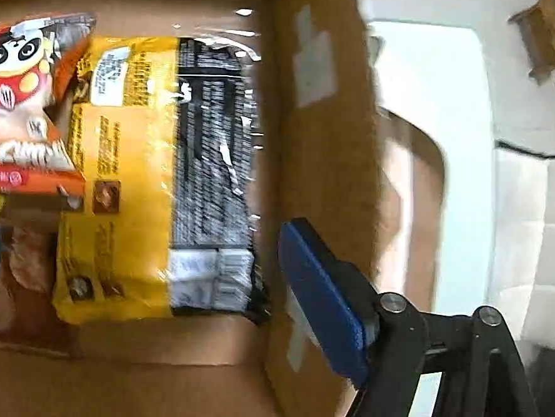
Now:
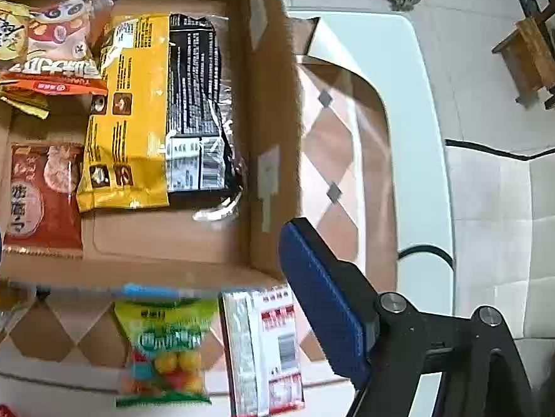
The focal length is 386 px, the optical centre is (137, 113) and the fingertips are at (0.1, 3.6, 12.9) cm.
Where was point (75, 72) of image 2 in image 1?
[33, 162]
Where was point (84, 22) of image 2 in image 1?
[41, 79]
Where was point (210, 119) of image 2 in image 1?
[235, 225]
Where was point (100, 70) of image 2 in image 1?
[72, 147]
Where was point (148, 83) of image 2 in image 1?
[144, 166]
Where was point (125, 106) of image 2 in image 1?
[110, 201]
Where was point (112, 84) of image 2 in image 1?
[90, 166]
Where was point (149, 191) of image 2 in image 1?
[146, 303]
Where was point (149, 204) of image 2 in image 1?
[147, 316]
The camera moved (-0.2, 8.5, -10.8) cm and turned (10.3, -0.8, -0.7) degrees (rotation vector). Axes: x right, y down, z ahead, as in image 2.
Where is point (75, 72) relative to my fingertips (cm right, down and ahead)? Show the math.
Same point in image 1: (33, 162)
Lens distortion: small
With the camera's turn undone = (33, 162) rotated by (-10.3, 0.8, 0.7) degrees = (34, 233)
Shift in y = 233 - 72 = 161 px
Pixels from centre = 233 - 113 = 120 px
Depth = (focal length · move down - pixels from centre · move ahead) / shift = (386 · 8.5 - 120 · (-10.8)) / 161 = (3281 - (-1296)) / 161 = 4577 / 161 = 28.4 cm
Right of the camera = (x - centre x) · depth / focal length = (75 - 137) · 28.4 / 386 = -4.6 cm
Down from the camera = (y - centre y) · depth / focal length = (72 - 113) · 28.4 / 386 = -3.0 cm
From the fingertips = (right, down, depth) - fingertips = (-4.6, -3.0, 28.4) - (0.1, 3.6, 12.9) = (-4.7, -6.6, 15.5) cm
Between the fingers? no
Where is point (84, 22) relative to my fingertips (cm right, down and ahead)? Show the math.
Same point in image 1: (41, 79)
Lens distortion: small
With the camera's turn undone = (41, 79) rotated by (-10.3, 0.8, 0.7) degrees = (47, 147)
Shift in y = 147 - 22 = 125 px
Pixels from centre = 147 - 113 = 34 px
Depth = (focal length · move down - pixels from centre · move ahead) / shift = (386 · 8.5 - 34 · (-10.8)) / 125 = (3281 - (-367.2)) / 125 = 3648.2 / 125 = 29.2 cm
Right of the camera = (x - centre x) · depth / focal length = (84 - 137) · 29.2 / 386 = -4.0 cm
Down from the camera = (y - centre y) · depth / focal length = (22 - 113) · 29.2 / 386 = -6.9 cm
From the fingertips = (right, down, depth) - fingertips = (-4.0, -6.9, 29.2) - (0.1, 3.6, 12.9) = (-4.1, -10.5, 16.3) cm
Between the fingers? no
